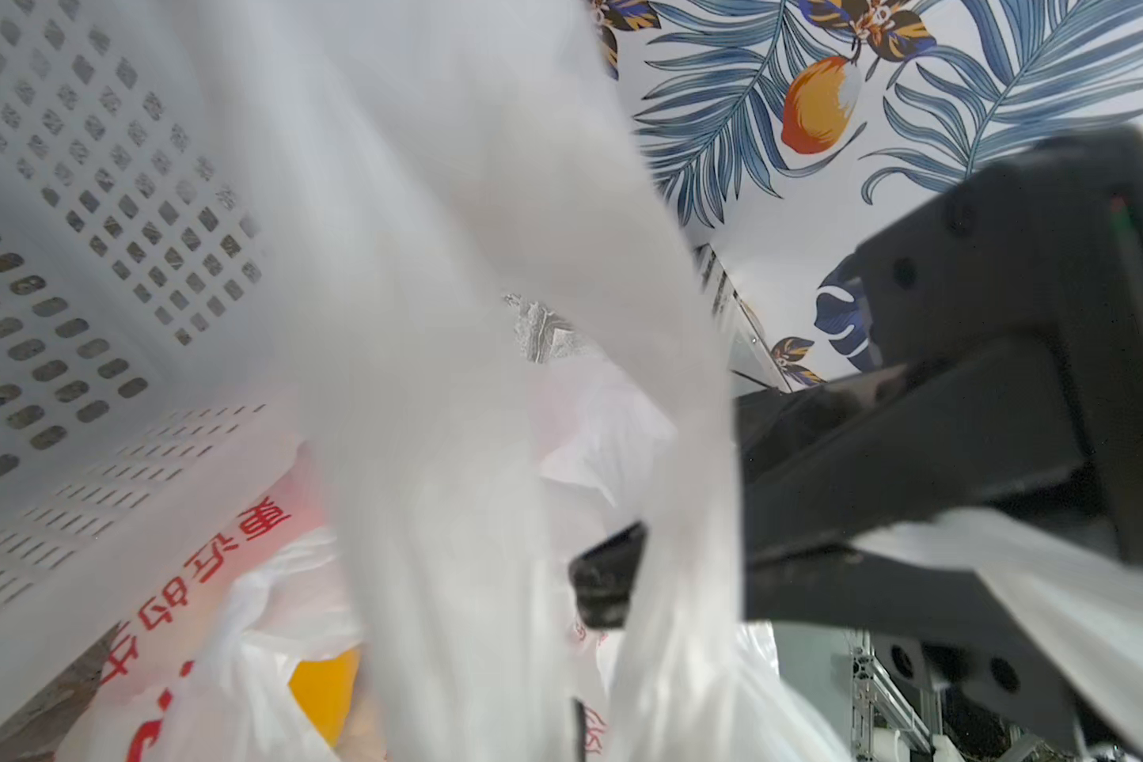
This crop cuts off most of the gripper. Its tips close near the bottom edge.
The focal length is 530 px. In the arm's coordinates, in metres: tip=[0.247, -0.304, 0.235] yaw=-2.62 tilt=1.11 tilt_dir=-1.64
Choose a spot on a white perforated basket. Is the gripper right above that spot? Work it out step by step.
White perforated basket: pixel (81, 427)
Where the gripper would land: (247, 682)
Error right in the image ~ -0.076 m
Error up in the image ~ 0.089 m
Image right, in the arm's axes = (cos(yaw), sin(yaw)) = (cos(-2.62), sin(-2.62)) = (-0.867, -0.498)
Image up, in the arm's axes = (-sin(yaw), cos(yaw)) = (0.498, -0.867)
Move = error right * image right + error up * image up = -0.076 * (-0.867, -0.498) + 0.089 * (0.498, -0.867) = (0.110, -0.039) m
New position = tip + move = (0.247, -0.304) + (0.110, -0.039) = (0.357, -0.343) m
Distance to move = sqrt(0.110**2 + (-0.039)**2) = 0.117 m
Lined up (within 0.02 m)? 0.117 >= 0.02, so no
